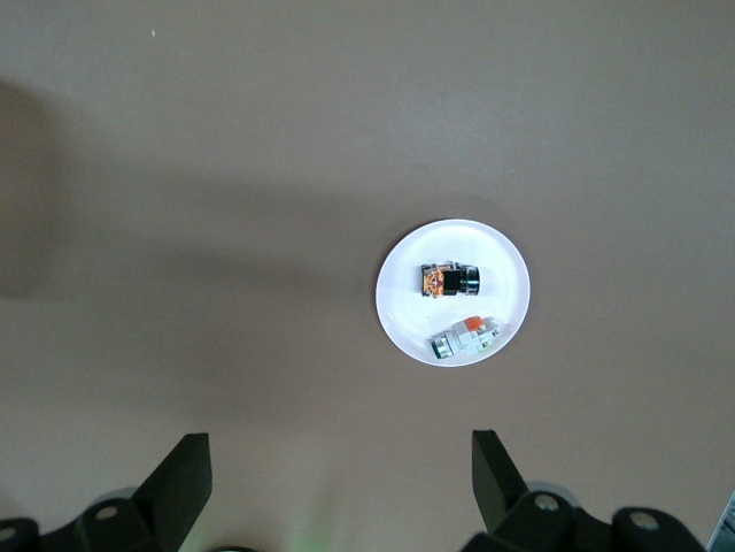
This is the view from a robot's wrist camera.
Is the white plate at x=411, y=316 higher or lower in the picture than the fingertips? In the picture, the white plate at x=411, y=316 appears higher than the fingertips.
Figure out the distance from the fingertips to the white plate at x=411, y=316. 395 mm from the fingertips.
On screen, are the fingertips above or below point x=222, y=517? In the picture, the fingertips are above point x=222, y=517.
